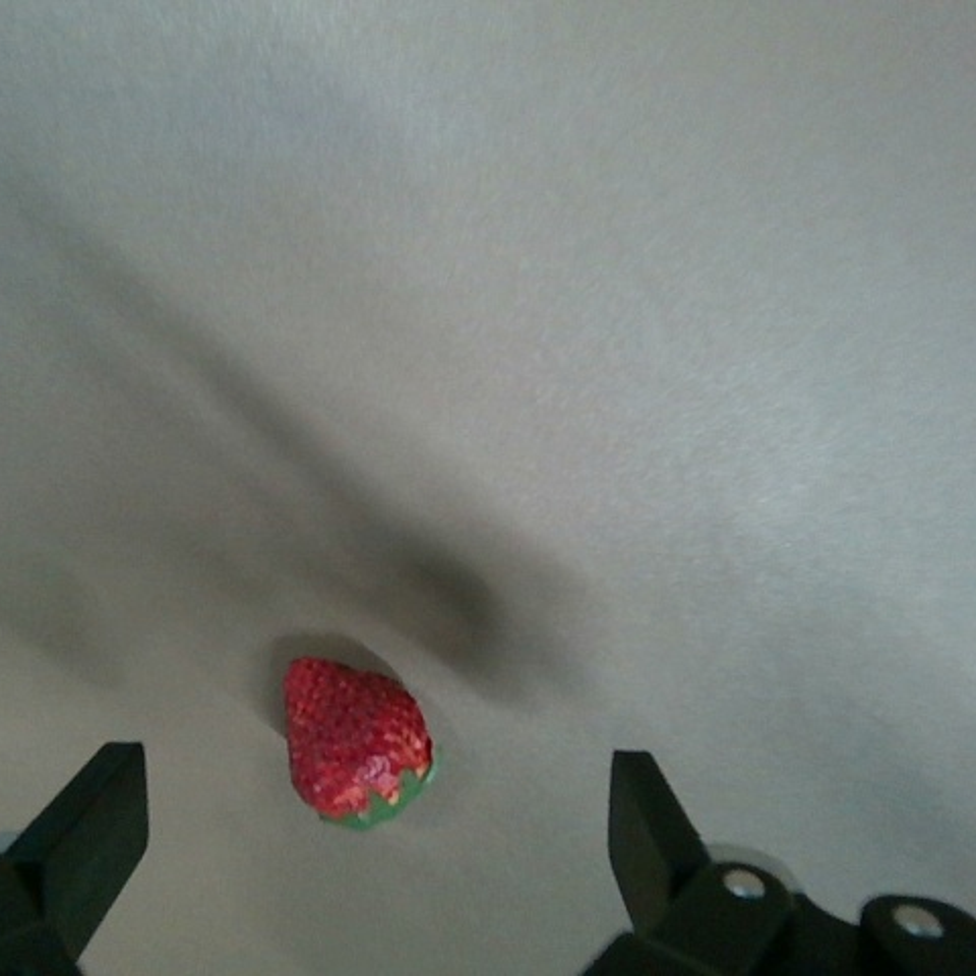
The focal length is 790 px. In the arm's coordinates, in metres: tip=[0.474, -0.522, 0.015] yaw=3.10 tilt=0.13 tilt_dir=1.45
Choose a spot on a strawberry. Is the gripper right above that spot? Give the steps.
Strawberry: at (358, 739)
Going straight down, the gripper lands at: (380, 789)
Offset right in the image ≈ -0.004 m
Offset up in the image ≈ 0.010 m
Image right, in the arm's axes = (cos(yaw), sin(yaw)) = (cos(3.10), sin(3.10)) = (-0.999, 0.042)
Image up, in the arm's axes = (-sin(yaw), cos(yaw)) = (-0.042, -0.999)
Move = offset right * image right + offset up * image up = -0.004 * (-0.999, 0.042) + 0.010 * (-0.042, -0.999) = (0.004, -0.010) m
Goal = tip + move = (0.474, -0.522) + (0.004, -0.010) = (0.478, -0.532) m
Distance to move = sqrt(0.004^2 + (-0.010)^2) = 0.011 m
Lined up (within 0.02 m)? 0.011 < 0.02, so yes
